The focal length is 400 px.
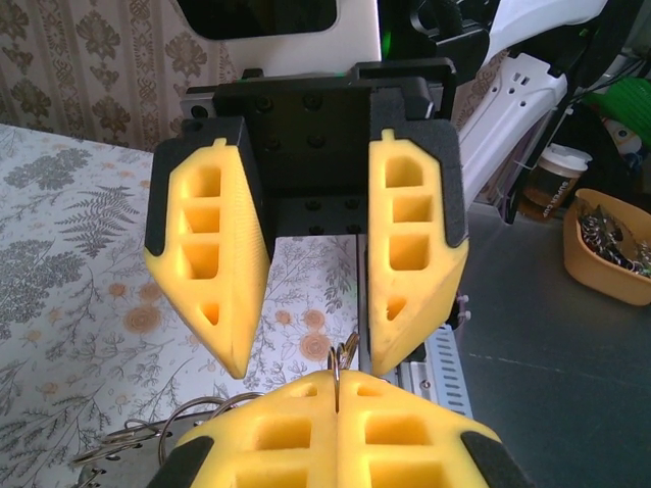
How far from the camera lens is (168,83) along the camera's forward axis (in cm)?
68.7

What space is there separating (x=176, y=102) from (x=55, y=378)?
19.70 inches

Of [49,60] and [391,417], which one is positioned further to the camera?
[49,60]

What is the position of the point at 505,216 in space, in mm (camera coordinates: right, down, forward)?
(347, -52, 760)

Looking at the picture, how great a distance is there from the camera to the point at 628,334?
1.946 ft

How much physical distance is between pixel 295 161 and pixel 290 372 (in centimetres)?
34.4

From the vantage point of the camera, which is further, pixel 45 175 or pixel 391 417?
pixel 45 175

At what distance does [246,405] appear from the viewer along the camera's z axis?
0.074 m

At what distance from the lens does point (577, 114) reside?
1.103 m

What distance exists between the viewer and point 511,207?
76.2cm

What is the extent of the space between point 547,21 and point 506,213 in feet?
1.626

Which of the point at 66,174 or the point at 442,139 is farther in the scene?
the point at 66,174

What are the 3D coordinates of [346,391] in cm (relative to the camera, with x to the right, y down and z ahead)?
(0.4, 2.9, 7.8)

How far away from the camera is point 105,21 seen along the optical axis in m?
0.628

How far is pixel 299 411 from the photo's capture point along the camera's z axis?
72 millimetres

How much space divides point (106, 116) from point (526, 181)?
2.605ft

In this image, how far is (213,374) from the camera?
423mm

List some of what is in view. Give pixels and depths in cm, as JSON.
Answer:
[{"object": "paper cup", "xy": [555, 175], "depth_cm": 72.6}]
